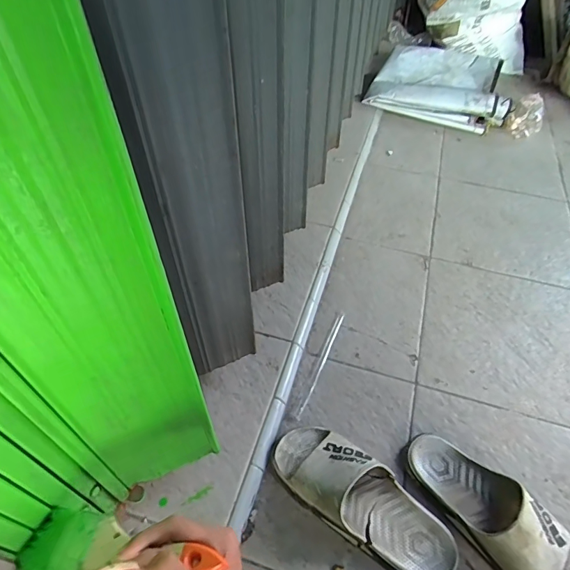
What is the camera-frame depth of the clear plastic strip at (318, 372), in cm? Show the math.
Opposite edges: (341, 314), (296, 419)
True size across the view ~ 18.5 cm
Apparent size = sqrt((341 - 296)**2 + (419 - 314)**2) = 114 px
Focal length ~ 420 px
Distance = focal length * true size / apparent size = 420 * 18.5 / 114 = 68.2 cm
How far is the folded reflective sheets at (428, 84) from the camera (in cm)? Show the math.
Opposite edges: (377, 73), (511, 107)
True size across the view ~ 40.3 cm
Apparent size = sqrt((511 - 377)**2 + (107 - 73)**2) = 138 px
Distance = focal length * true size / apparent size = 420 * 40.3 / 138 = 122.7 cm
